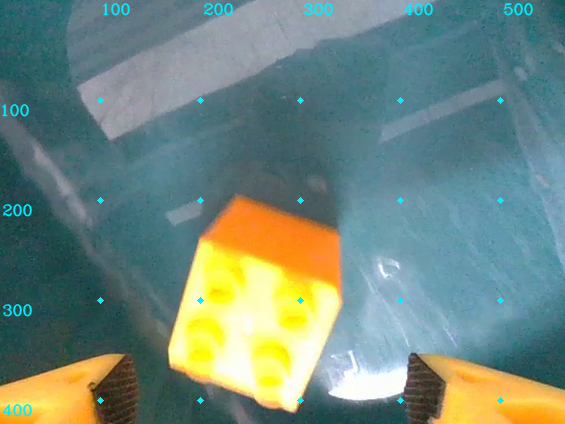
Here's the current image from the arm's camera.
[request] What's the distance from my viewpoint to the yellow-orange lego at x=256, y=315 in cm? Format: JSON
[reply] {"result_cm": 9.8}
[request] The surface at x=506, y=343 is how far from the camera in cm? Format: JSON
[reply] {"result_cm": 13.2}
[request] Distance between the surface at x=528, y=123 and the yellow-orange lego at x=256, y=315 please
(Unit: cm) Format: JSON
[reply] {"result_cm": 8.4}
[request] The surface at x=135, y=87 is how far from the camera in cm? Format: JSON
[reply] {"result_cm": 12.3}
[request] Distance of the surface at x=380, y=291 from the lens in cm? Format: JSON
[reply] {"result_cm": 13.2}
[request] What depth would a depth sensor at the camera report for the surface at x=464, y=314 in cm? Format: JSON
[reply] {"result_cm": 13.2}
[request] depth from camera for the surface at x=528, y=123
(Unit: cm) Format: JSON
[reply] {"result_cm": 11.5}
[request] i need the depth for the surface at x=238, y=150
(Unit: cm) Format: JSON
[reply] {"result_cm": 12.5}
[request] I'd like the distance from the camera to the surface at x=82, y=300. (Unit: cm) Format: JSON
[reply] {"result_cm": 13.1}
